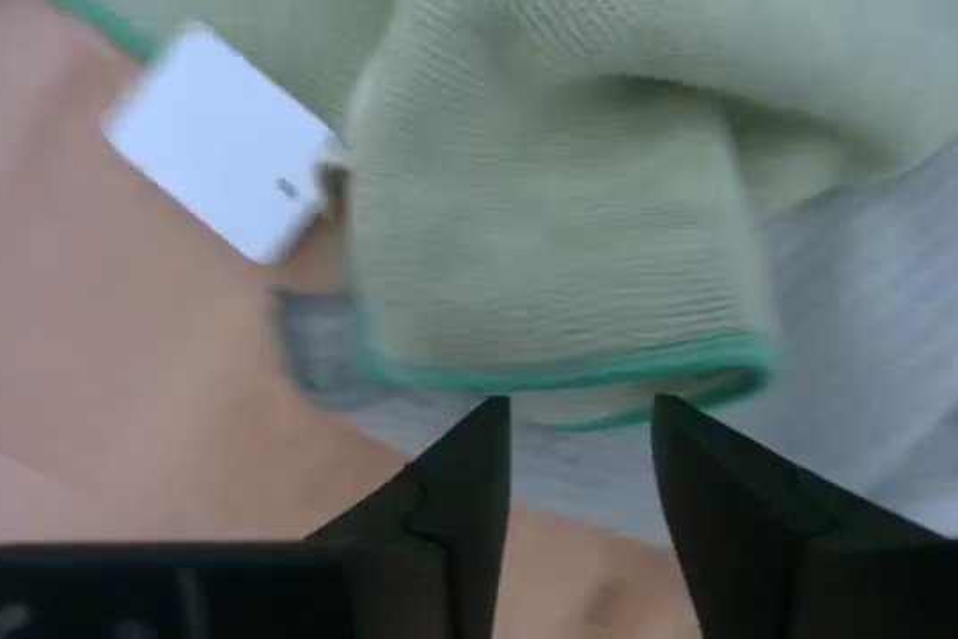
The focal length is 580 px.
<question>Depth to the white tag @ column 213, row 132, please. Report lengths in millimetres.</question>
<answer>About 135 mm</answer>
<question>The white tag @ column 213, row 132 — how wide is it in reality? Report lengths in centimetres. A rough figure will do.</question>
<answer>About 5 cm</answer>
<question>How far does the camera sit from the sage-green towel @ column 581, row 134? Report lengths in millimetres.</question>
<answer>About 124 mm</answer>
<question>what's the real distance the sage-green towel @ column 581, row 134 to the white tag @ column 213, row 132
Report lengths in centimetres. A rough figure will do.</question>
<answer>About 9 cm</answer>
